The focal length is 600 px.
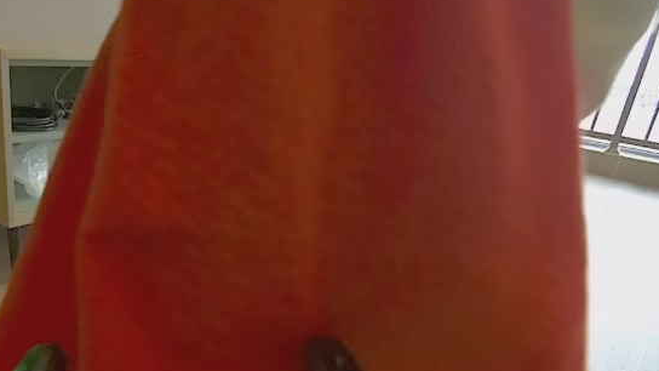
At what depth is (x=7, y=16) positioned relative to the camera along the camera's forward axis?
1464 millimetres

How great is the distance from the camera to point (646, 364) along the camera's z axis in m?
1.424

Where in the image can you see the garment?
(326, 166)

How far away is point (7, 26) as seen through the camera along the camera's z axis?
4.822 ft

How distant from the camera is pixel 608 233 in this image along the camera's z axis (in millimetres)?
2411
